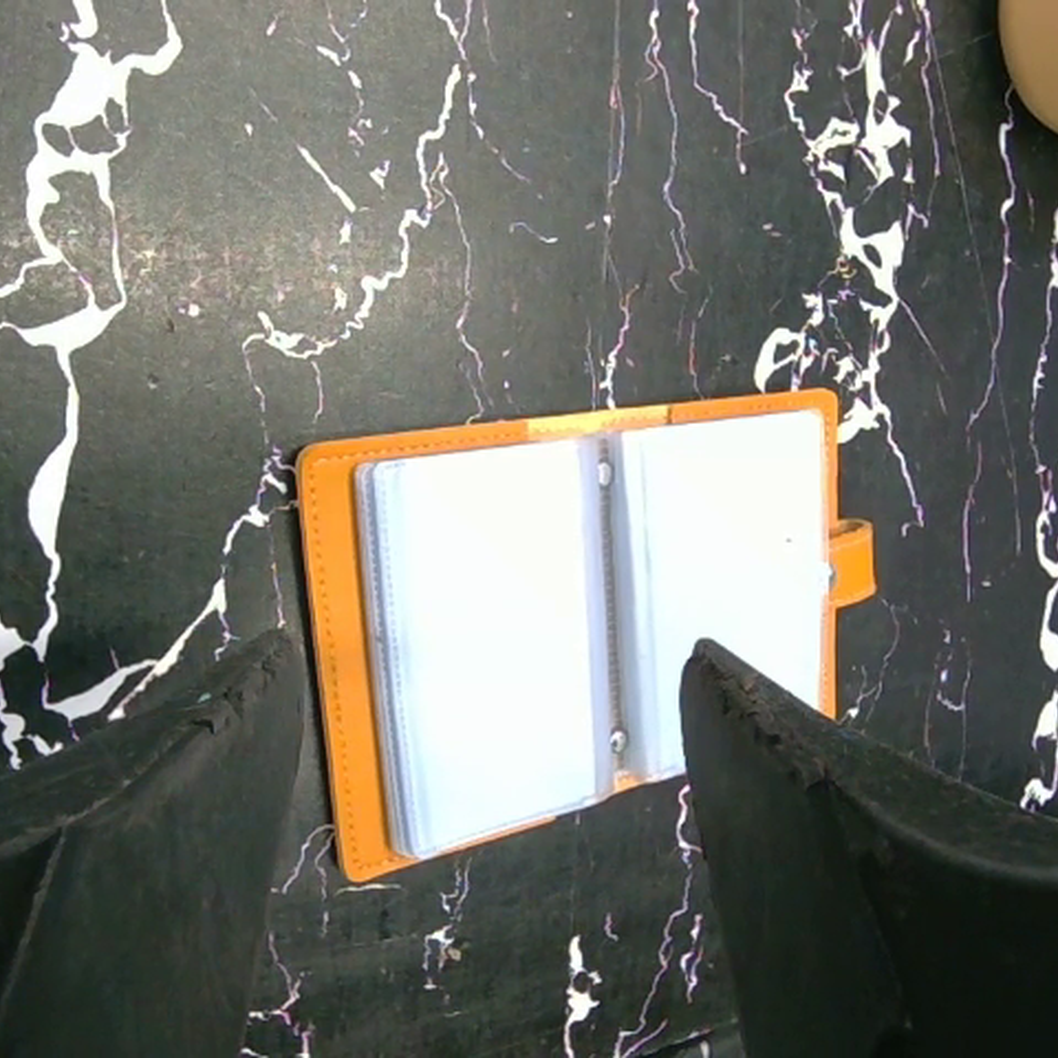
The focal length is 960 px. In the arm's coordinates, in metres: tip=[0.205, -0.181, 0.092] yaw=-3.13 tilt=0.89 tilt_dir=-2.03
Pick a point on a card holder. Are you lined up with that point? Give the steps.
Card holder: pixel (342, 463)
Spot straight below the gripper: (332, 586)
Gap right in the picture ~ 0.003 m
Gap up in the picture ~ 0.027 m
Picture right, in the arm's axes = (cos(yaw), sin(yaw)) = (cos(-3.13), sin(-3.13)) = (-1.000, -0.012)
Picture up, in the arm's axes = (-sin(yaw), cos(yaw)) = (0.012, -1.000)
Move = gap right * picture right + gap up * picture up = 0.003 * (-1.000, -0.012) + 0.027 * (0.012, -1.000) = (-0.003, -0.027) m
New position = tip + move = (0.205, -0.181) + (-0.003, -0.027) = (0.202, -0.208) m
Distance to move = sqrt((-0.003)**2 + (-0.027)**2) = 0.027 m
Lined up (within 0.02 m)? 0.027 >= 0.02, so no
